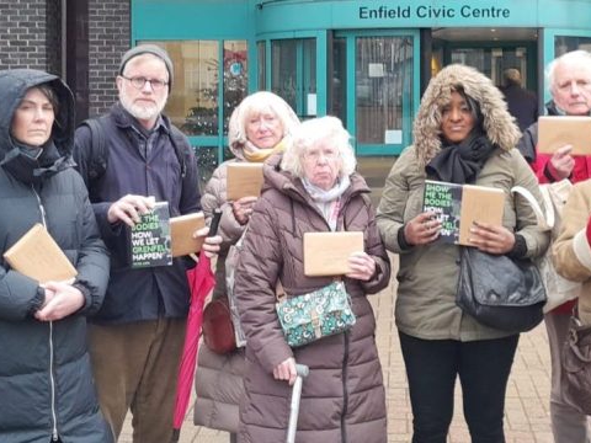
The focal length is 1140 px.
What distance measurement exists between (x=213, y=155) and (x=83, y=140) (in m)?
11.5

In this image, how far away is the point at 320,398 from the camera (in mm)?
4261

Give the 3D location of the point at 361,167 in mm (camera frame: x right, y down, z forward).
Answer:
(865, -703, 14892)

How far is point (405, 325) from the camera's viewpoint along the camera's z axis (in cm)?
462

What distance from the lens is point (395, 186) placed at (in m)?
4.69

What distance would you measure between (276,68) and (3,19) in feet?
11.9

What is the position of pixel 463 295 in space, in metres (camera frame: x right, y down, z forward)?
(0.66, 0.29, 4.43)

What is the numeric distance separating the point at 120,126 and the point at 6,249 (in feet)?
3.11

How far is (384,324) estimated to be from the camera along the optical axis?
907 centimetres

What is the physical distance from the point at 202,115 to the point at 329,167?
39.5ft

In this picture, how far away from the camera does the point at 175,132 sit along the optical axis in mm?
4948

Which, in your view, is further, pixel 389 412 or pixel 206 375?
pixel 389 412

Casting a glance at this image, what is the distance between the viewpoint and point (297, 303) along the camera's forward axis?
4272mm

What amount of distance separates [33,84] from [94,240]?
25.8 inches

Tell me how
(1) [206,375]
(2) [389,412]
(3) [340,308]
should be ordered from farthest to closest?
(2) [389,412] > (1) [206,375] > (3) [340,308]

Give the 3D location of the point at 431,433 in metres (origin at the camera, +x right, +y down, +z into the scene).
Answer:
(0.56, 0.88, 4.69)

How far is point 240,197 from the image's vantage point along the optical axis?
4777mm

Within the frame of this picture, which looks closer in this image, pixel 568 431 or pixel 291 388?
pixel 291 388

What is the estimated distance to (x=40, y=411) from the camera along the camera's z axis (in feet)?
13.0

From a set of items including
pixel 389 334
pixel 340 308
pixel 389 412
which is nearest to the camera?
pixel 340 308

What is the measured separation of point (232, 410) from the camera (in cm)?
488

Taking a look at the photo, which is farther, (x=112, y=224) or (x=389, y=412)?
(x=389, y=412)

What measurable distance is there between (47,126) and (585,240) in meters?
1.98
